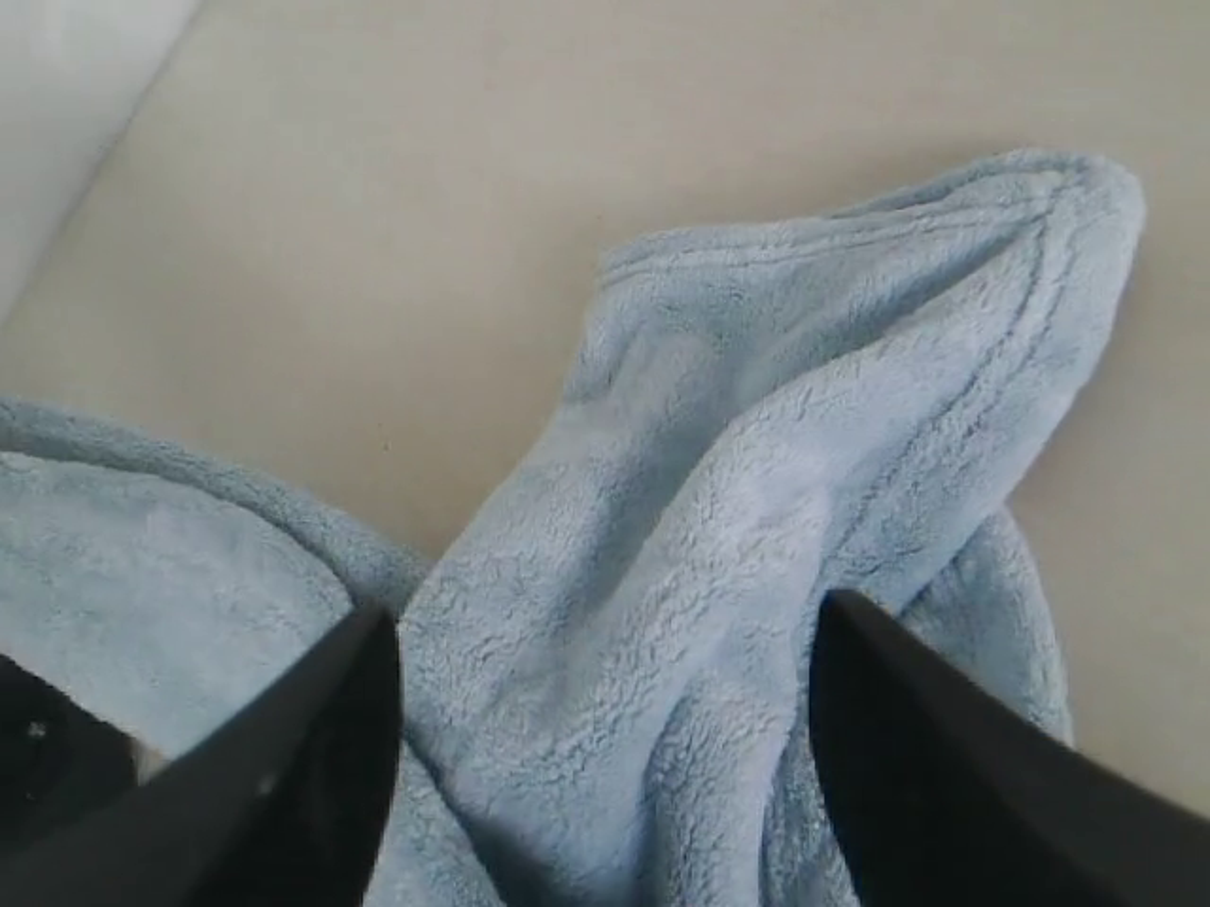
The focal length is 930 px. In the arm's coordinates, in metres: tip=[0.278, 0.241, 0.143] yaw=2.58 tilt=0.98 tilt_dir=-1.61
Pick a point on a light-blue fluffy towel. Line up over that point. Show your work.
Light-blue fluffy towel: at (808, 407)
Going straight down, the gripper lands at: (953, 766)
Offset right in the picture ≈ -0.014 m
Offset up in the picture ≈ 0.088 m
Picture right, in the arm's axes = (cos(yaw), sin(yaw)) = (cos(2.58), sin(2.58)) = (-0.846, 0.533)
Picture up, in the arm's axes = (-sin(yaw), cos(yaw)) = (-0.533, -0.846)
Move = offset right · picture right + offset up · picture up = -0.014 · (-0.846, 0.533) + 0.088 · (-0.533, -0.846) = (-0.035, -0.082) m
Target = tip + move = (0.278, 0.241) + (-0.035, -0.082) = (0.243, 0.159) m
Distance to move = √((-0.035)² + (-0.082)²) = 0.089 m
Lined up already (within 0.02 m)? 0.089 ≥ 0.02, so no
